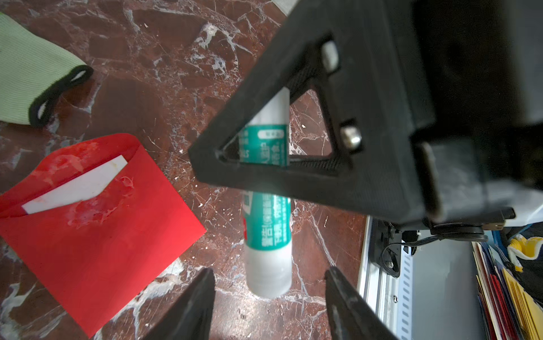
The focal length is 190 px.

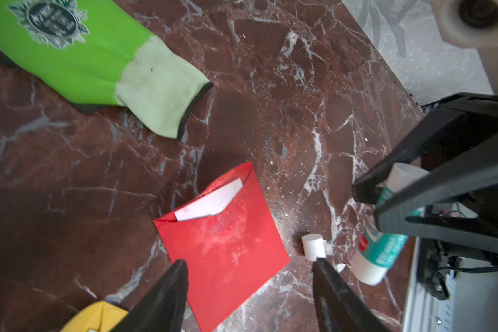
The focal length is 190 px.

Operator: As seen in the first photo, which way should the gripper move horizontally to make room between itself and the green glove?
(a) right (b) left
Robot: a
